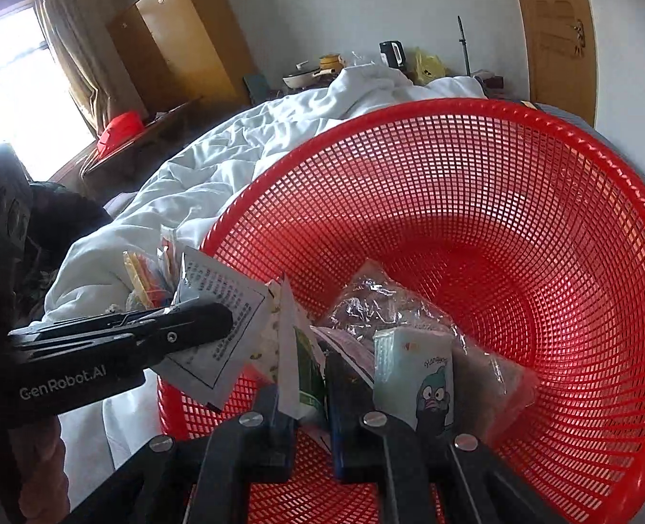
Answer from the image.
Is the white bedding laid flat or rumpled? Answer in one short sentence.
The white bedding is rumpled.
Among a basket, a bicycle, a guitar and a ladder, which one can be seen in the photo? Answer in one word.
Basket
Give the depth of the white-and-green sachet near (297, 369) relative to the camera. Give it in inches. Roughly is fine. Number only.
4
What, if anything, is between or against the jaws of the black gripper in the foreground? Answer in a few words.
A white and green packet
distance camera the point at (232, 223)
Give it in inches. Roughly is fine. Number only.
10
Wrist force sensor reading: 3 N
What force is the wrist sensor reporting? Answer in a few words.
3 N
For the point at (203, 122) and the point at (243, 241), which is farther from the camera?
point at (203, 122)
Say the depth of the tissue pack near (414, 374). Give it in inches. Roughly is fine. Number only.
5
